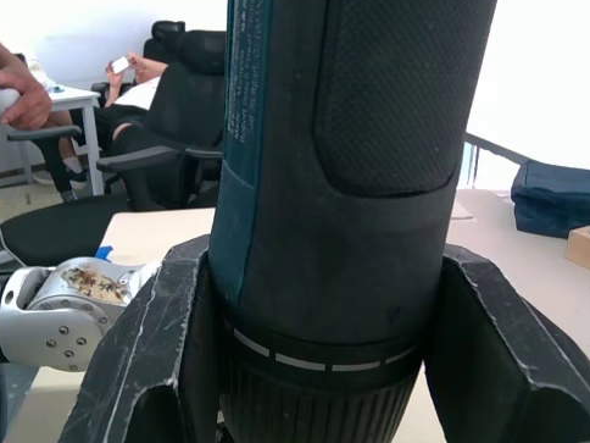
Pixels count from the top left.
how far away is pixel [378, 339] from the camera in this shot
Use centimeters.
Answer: The depth is 7.3 centimeters.
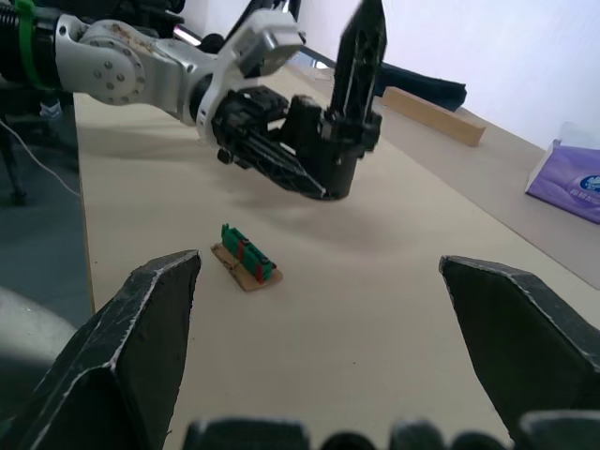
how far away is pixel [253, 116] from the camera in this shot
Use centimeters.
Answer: The depth is 28.3 centimeters.
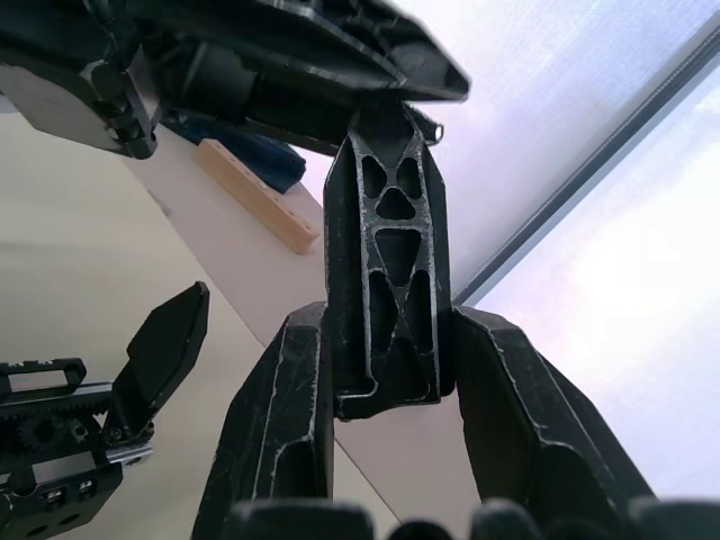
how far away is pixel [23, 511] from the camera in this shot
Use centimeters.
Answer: The depth is 14.1 centimeters.
